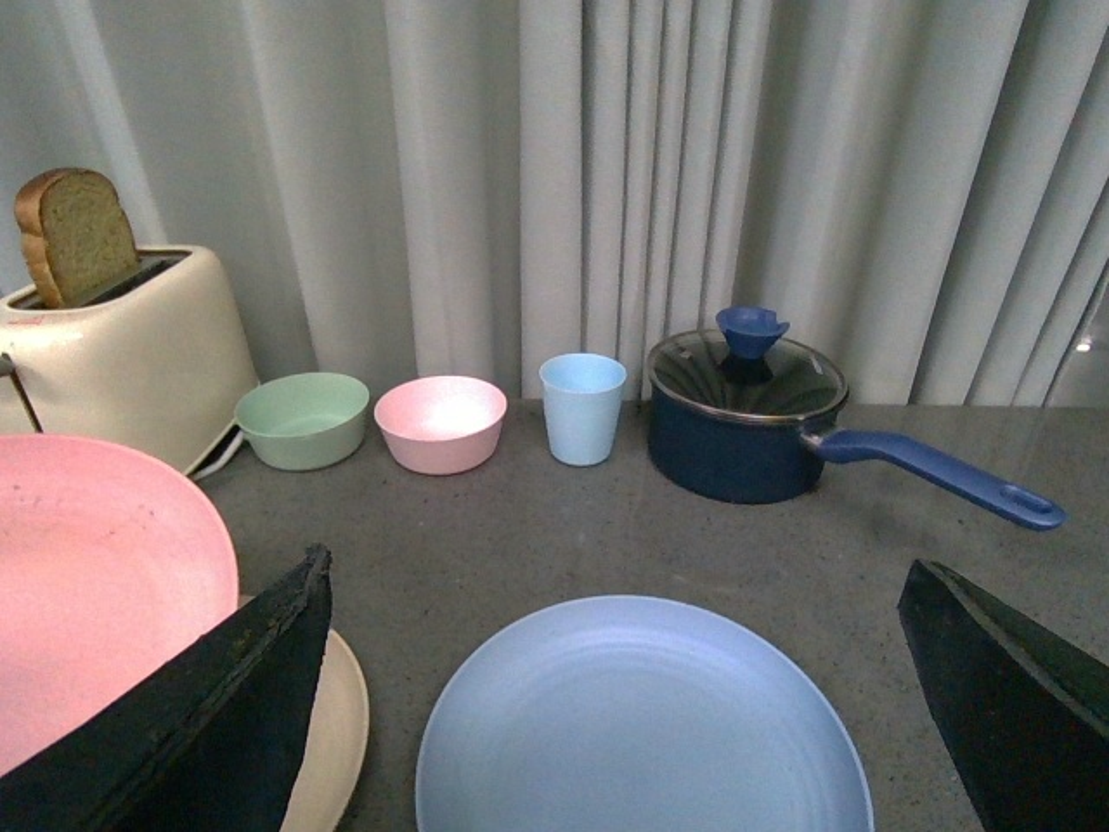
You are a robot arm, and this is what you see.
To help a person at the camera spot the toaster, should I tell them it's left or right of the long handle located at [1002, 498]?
Left.
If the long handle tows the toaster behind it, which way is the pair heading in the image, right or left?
Right.
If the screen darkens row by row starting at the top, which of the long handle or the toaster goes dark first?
The toaster.
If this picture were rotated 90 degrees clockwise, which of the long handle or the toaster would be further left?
The long handle.
